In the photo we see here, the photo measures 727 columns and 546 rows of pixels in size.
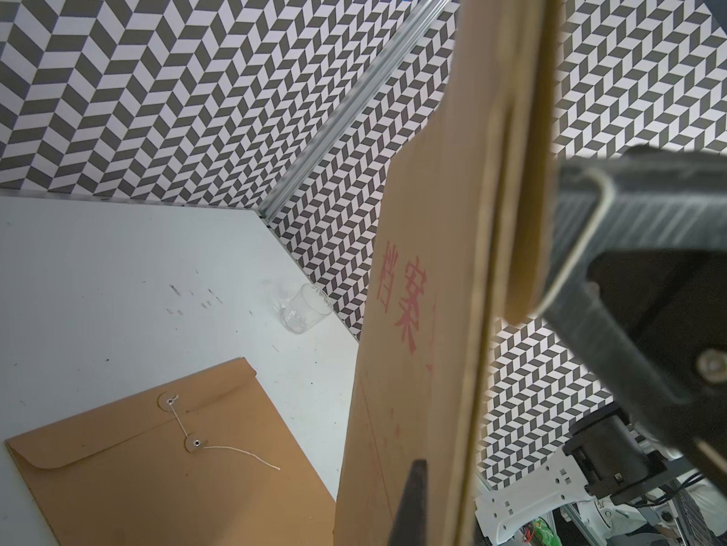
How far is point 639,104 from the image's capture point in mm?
522

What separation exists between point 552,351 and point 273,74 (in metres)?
0.752

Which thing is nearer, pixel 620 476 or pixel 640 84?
pixel 620 476

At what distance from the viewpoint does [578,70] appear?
21.77 inches

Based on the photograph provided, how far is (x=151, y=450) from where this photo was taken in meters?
0.352

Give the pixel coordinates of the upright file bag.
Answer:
(404, 377)

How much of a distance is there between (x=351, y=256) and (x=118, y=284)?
17.55 inches

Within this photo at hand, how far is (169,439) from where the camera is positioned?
36.8 centimetres

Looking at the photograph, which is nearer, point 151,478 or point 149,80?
point 151,478

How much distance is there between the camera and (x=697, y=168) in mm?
52

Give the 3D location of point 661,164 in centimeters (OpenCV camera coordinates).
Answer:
(5.9, -2.0, 5.3)

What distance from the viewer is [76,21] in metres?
0.374

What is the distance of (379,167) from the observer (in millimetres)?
731

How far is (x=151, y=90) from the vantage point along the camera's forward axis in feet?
1.524

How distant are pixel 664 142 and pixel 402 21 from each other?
0.558 meters

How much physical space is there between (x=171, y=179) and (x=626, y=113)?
844 mm

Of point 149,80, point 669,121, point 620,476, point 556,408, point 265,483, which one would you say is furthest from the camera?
point 556,408

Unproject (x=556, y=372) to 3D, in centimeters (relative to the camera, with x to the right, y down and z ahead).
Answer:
(45.1, 21.8, 64.2)
